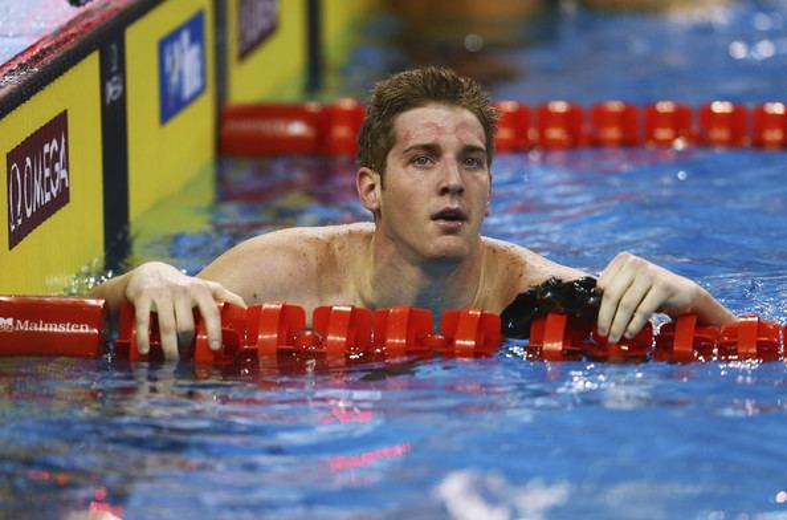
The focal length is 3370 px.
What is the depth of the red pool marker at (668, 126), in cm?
1534.4
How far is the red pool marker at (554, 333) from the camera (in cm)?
829.7
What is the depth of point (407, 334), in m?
8.28
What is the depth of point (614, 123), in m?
15.37
